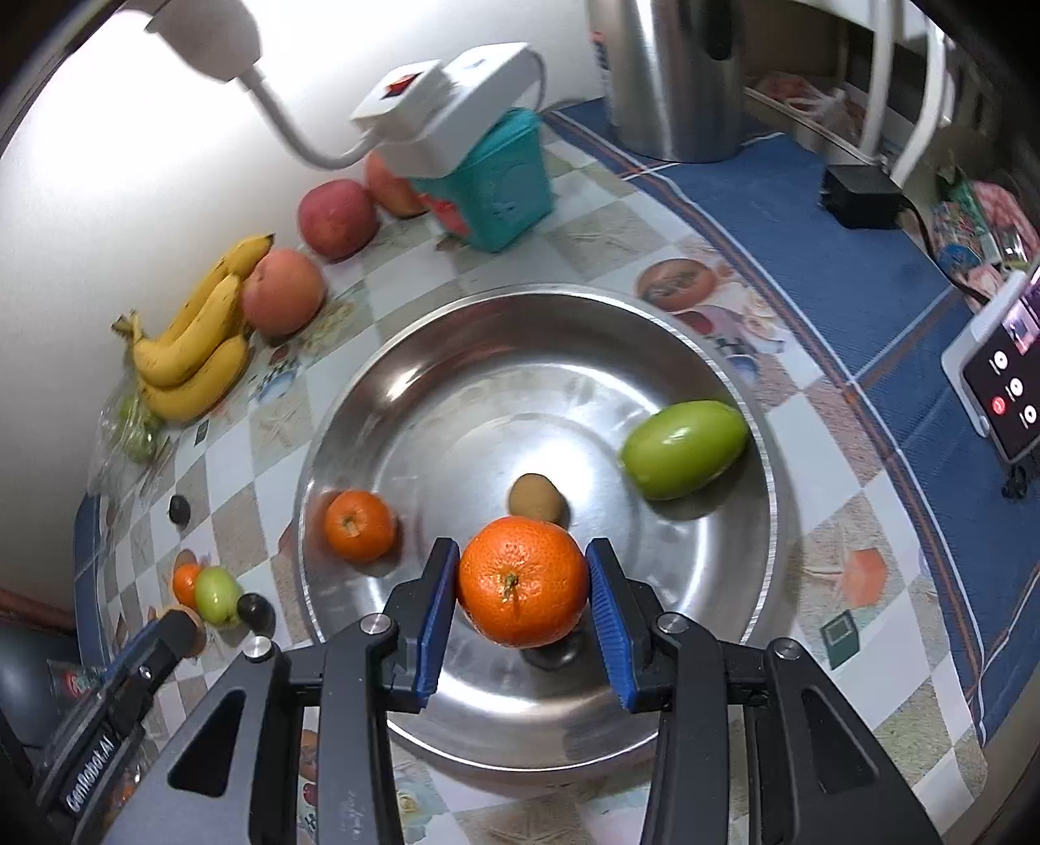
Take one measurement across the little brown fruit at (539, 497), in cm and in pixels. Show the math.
Actual size ≈ 2.4 cm
Endpoints: (509, 491), (565, 502)
Size in pixels = √((565 - 509)² + (502 - 491)²) = 57 px
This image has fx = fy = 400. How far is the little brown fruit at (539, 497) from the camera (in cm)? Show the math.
Depth = focal length · actual size / size in pixels = 400 · 2.4 / 57 = 16.8 cm
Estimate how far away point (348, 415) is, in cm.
20.2
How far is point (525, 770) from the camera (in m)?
0.119
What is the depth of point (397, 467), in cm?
21.2
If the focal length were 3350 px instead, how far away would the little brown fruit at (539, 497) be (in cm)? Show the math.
Depth = focal length · actual size / size in pixels = 3350 · 2.4 / 57 = 141.1 cm
